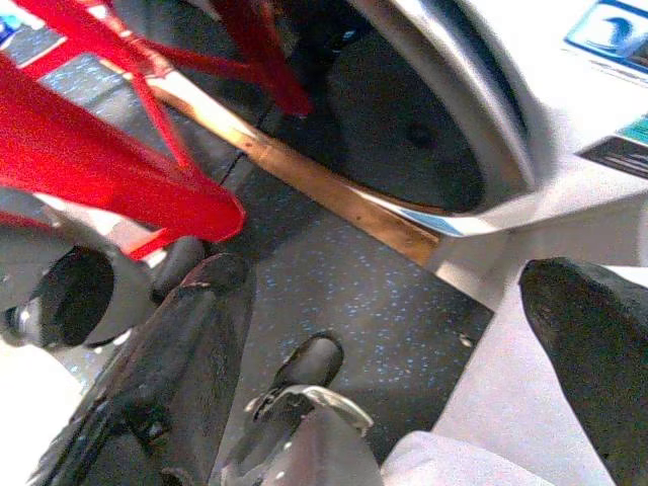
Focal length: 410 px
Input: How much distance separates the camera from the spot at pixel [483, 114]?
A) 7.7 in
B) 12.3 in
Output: A
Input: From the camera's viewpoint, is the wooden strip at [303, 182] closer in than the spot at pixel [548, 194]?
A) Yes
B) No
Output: B
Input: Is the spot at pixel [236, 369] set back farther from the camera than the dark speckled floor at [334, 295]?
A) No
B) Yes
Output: A
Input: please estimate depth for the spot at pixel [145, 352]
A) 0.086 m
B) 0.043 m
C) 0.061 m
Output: C
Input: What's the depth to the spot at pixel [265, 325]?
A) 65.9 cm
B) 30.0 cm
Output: A
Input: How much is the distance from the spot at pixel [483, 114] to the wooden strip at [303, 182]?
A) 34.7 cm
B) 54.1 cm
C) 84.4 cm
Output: B
